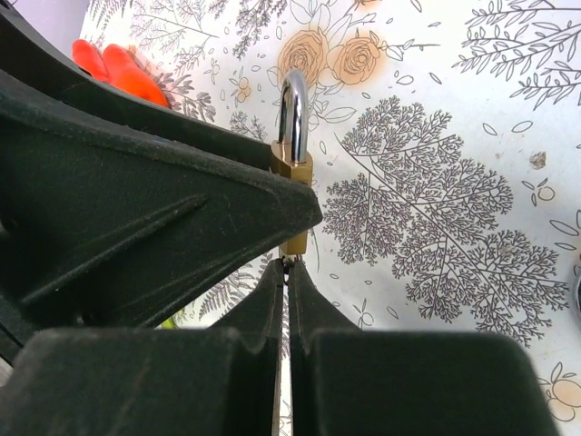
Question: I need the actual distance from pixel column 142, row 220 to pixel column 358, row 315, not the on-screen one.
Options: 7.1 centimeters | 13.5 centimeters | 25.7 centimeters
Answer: 13.5 centimeters

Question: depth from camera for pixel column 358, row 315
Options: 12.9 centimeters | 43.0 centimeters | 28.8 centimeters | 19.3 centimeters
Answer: 19.3 centimeters

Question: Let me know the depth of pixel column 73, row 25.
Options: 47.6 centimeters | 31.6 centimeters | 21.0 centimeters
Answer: 47.6 centimeters

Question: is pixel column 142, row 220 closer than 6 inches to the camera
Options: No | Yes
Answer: Yes

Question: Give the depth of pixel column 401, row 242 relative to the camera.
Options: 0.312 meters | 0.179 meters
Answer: 0.179 meters

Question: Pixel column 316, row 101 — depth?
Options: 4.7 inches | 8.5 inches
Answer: 8.5 inches

